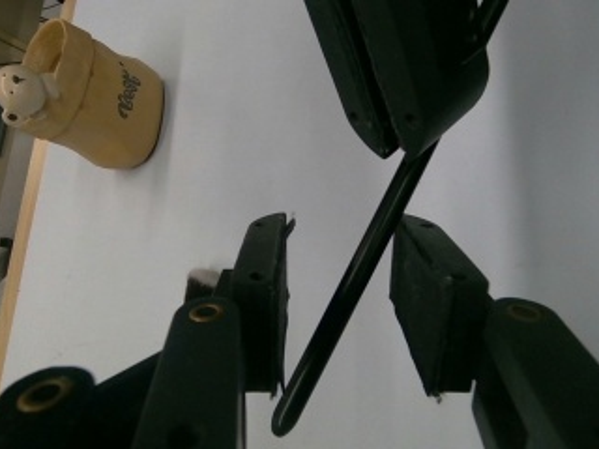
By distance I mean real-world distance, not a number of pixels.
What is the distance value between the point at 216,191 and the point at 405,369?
0.153 m

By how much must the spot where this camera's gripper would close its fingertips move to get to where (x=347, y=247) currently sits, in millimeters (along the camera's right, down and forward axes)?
(13, 4, 80)

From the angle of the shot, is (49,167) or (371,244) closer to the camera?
(371,244)

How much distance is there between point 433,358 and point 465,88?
0.054 m

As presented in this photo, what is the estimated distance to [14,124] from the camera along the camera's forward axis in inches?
9.25

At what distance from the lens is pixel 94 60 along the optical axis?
26.3cm

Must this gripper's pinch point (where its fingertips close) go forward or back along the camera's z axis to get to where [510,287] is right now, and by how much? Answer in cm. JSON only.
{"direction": "forward", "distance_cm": 3.7}

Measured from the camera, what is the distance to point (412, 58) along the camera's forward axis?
0.074 meters

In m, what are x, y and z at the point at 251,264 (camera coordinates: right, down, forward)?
(-0.010, 0.008, 0.082)

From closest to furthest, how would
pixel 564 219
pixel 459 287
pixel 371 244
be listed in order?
pixel 459 287
pixel 371 244
pixel 564 219

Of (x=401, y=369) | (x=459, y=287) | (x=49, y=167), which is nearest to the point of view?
(x=459, y=287)

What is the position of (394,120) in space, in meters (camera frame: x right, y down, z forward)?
(0.020, -0.022, 0.086)

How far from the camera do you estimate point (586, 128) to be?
147 millimetres

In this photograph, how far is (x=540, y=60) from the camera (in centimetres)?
16.0

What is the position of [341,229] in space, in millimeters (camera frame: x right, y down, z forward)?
(20, 2, 198)

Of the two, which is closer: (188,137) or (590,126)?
(590,126)

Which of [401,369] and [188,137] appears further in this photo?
[188,137]

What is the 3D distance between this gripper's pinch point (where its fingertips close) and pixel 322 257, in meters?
0.087

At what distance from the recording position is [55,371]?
0.061 m

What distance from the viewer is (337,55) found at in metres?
0.086

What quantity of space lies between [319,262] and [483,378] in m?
0.133

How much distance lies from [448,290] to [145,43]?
0.357m

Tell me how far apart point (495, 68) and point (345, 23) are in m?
0.118

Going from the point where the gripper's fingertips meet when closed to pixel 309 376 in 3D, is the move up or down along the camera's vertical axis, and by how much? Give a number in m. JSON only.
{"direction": "down", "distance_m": 0.024}

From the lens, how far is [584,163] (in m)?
0.144

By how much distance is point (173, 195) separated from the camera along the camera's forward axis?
279mm

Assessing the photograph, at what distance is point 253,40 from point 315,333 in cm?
23.1
